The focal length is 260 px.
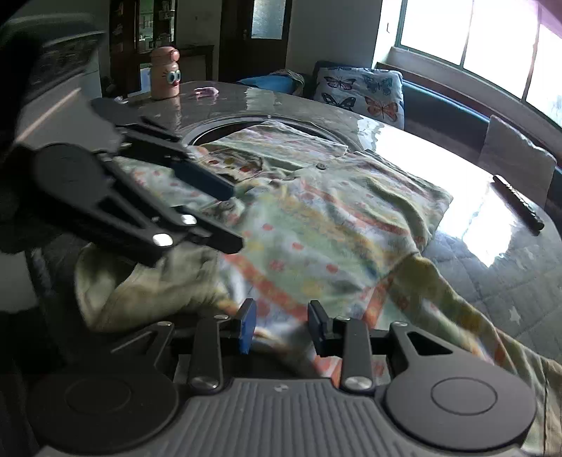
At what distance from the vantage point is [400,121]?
4.712 ft

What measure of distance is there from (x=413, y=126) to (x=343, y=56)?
809mm

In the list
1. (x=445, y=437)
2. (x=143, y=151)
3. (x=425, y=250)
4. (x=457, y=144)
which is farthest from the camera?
(x=457, y=144)

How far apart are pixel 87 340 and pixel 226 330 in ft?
0.420

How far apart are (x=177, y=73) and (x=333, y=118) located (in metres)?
0.443

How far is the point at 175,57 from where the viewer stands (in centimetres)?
52.3

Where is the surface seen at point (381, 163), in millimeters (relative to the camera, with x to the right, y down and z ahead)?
(152, -122, 363)

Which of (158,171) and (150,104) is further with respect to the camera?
(150,104)

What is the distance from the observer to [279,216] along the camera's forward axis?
9.67 inches

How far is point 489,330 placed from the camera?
16.0 centimetres

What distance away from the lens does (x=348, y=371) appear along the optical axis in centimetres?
6.1

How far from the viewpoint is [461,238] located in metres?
0.261

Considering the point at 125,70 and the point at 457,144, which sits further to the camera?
the point at 125,70

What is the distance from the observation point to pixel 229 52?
7.458ft

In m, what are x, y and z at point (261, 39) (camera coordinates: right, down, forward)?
(-0.211, -2.134, 2.116)

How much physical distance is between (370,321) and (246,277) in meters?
0.094

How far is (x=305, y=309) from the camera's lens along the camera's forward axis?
6.85 inches
